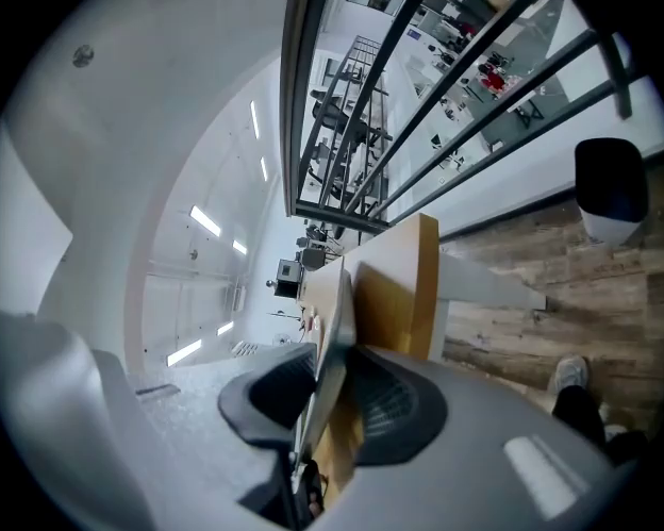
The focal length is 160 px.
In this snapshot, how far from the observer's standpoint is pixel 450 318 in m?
0.755

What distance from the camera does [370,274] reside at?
0.171m

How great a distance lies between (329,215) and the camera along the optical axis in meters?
1.181

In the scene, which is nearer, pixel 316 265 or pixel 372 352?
pixel 372 352

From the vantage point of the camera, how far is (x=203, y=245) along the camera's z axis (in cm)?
338.6

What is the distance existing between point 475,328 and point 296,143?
3.787 ft

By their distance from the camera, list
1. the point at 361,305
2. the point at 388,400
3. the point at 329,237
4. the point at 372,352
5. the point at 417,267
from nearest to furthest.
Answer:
the point at 388,400
the point at 372,352
the point at 417,267
the point at 361,305
the point at 329,237

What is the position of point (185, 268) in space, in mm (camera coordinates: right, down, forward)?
(-3214, 61, 2842)

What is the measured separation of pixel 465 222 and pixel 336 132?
1.806 meters

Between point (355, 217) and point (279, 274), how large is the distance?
245.3 centimetres

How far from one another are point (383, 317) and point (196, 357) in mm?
5157

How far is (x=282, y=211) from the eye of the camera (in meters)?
6.271

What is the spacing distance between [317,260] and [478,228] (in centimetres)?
250.2

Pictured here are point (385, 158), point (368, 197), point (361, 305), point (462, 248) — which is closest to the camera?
point (361, 305)

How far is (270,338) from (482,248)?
244.35 inches

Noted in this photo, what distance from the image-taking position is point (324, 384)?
95mm

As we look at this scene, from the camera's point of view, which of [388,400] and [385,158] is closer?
[388,400]

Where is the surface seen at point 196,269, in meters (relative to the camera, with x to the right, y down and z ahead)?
(-3.270, 0.094, 3.232)

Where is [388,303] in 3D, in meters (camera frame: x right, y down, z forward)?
(0.050, 0.034, 0.136)

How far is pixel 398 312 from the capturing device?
0.413 feet

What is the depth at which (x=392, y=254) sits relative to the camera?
5.78 inches

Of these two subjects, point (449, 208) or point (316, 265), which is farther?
point (316, 265)

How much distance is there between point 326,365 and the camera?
0.097 m
